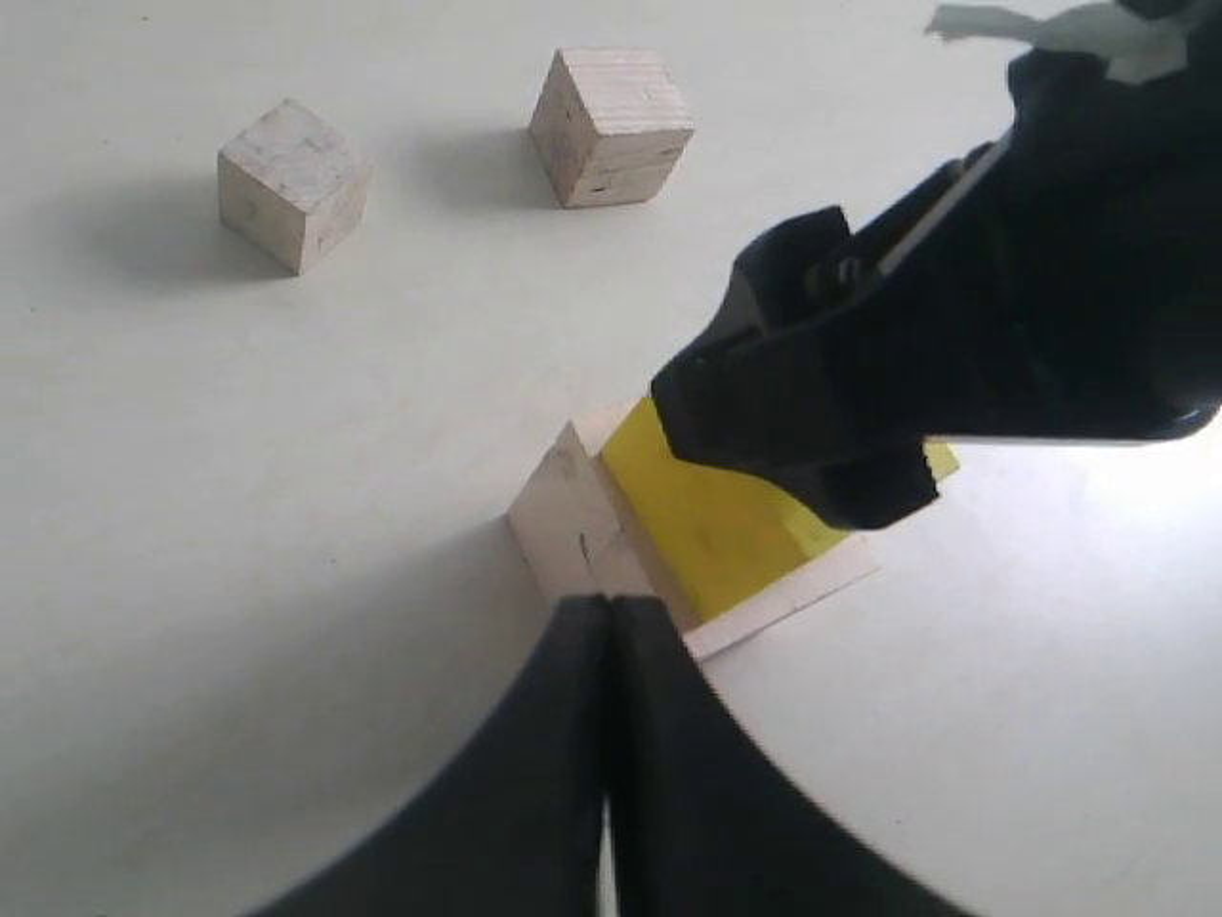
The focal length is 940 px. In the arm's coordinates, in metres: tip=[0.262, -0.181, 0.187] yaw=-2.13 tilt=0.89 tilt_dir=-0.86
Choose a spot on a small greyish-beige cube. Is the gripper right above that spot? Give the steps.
Small greyish-beige cube: at (291, 176)
Where the gripper would land: (384, 809)
Gap right in the image ≈ -0.061 m
Gap up in the image ≈ 0.207 m
Image right, in the arm's axes = (cos(yaw), sin(yaw)) = (cos(-2.13), sin(-2.13)) = (-0.531, -0.848)
Image up, in the arm's axes = (-sin(yaw), cos(yaw)) = (0.848, -0.531)
Move = gap right × image right + gap up × image up = -0.061 × (-0.531, -0.848) + 0.207 × (0.848, -0.531) = (0.208, -0.058) m
New position = tip + move = (0.262, -0.181) + (0.208, -0.058) = (0.470, -0.239) m
Distance to move = √(0.208² + (-0.058)²) = 0.216 m
Lined up (within 0.02 m)? 0.216 ≥ 0.02, so no
